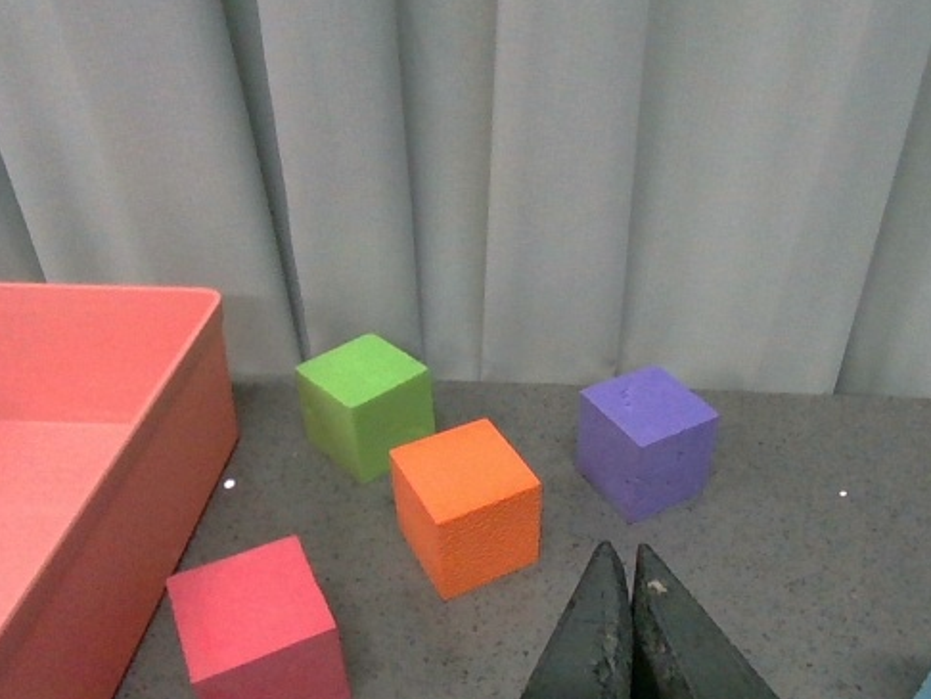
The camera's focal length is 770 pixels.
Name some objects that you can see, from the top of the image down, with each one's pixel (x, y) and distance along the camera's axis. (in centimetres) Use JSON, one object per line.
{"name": "green cube", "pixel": [363, 399], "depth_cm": 45.3}
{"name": "purple cube", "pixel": [646, 441], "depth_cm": 43.4}
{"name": "orange cube", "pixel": [468, 504], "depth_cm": 38.4}

